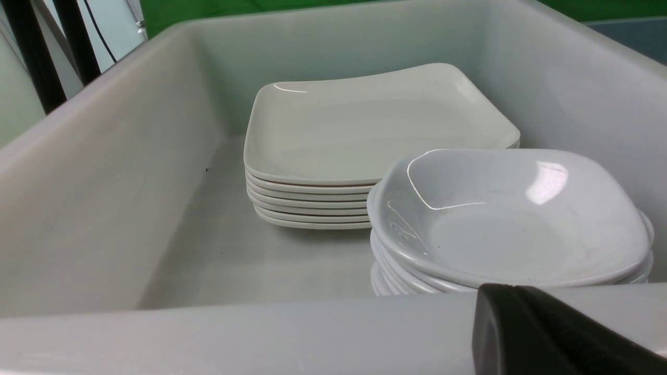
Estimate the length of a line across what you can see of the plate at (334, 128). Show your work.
Actual span ≈ 23.5 cm
Opposite edges: (245, 143), (499, 111)
Span in pixels = √((499 − 245)² + (143 − 111)²) = 256 px
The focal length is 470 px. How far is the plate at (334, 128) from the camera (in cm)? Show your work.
Distance = focal length × actual span / span in pixels = 470 × 23.5 / 256 = 43.1 cm
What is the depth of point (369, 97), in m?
0.53
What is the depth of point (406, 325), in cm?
12.9
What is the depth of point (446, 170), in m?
0.28
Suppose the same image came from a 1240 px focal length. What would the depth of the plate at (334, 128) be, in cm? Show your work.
Distance = focal length × actual span / span in pixels = 1240 × 23.5 / 256 = 113.8 cm
